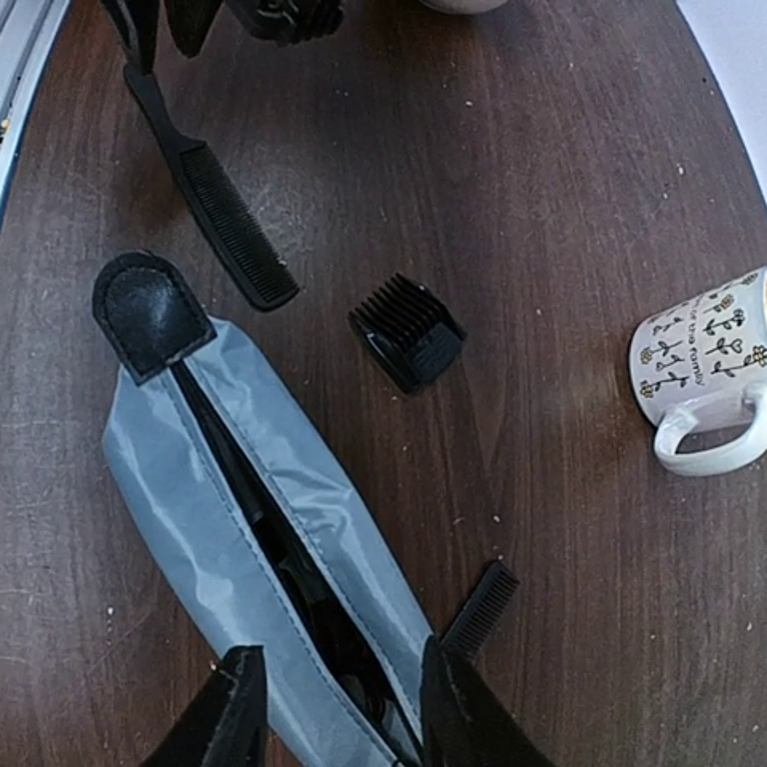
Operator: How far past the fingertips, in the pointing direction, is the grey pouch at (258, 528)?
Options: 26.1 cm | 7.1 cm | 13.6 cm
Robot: 7.1 cm
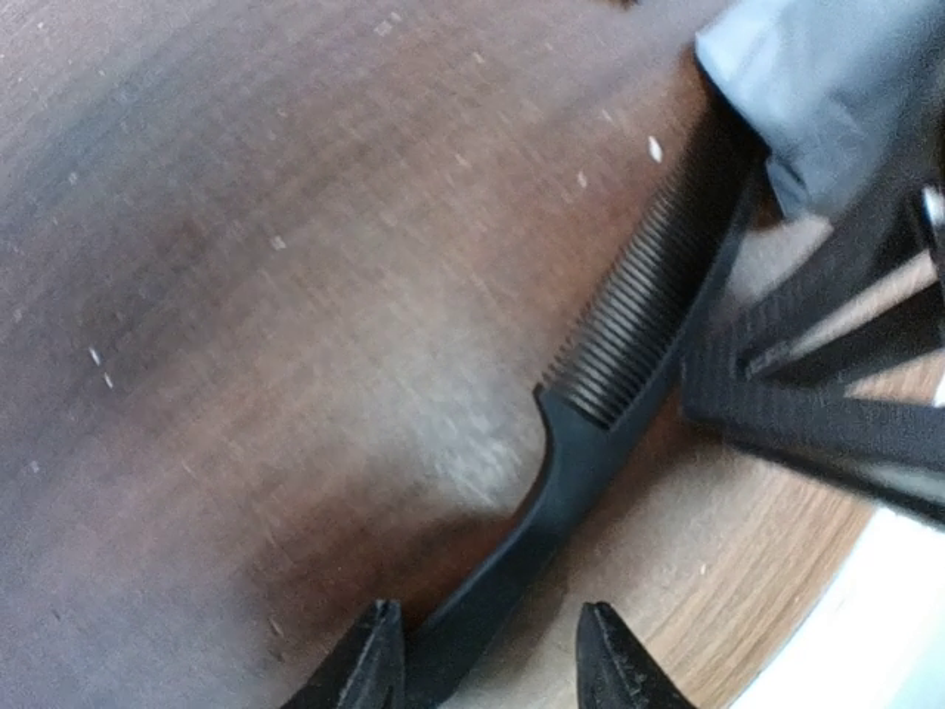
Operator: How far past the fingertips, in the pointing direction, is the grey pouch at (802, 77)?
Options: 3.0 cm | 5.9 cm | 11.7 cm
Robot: 5.9 cm
